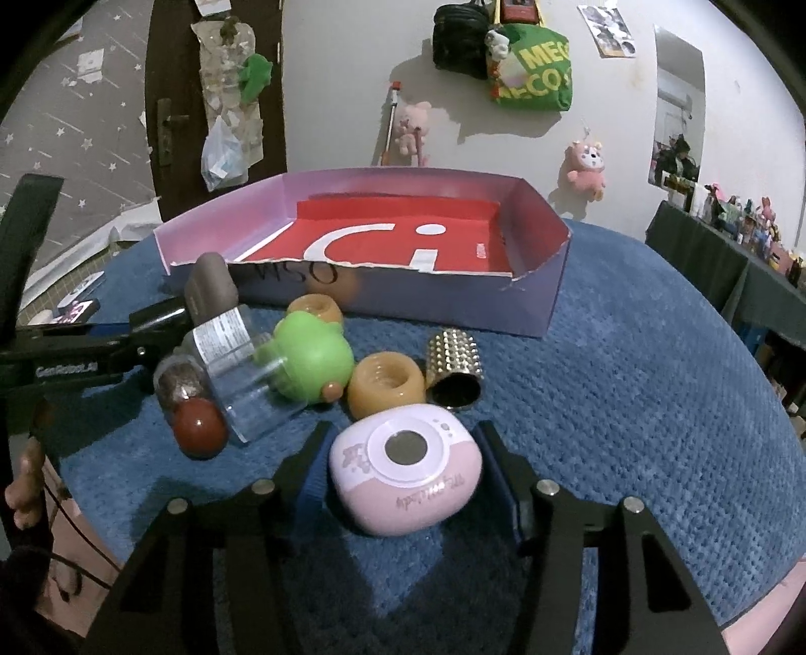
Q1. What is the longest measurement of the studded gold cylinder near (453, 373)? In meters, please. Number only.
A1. 0.037

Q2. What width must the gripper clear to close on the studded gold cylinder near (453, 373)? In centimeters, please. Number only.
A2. 2.4

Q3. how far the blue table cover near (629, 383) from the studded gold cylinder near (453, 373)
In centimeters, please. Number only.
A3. 11.4

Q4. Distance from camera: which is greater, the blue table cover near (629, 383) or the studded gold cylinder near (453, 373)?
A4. blue table cover

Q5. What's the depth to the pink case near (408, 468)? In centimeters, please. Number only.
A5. 9.0

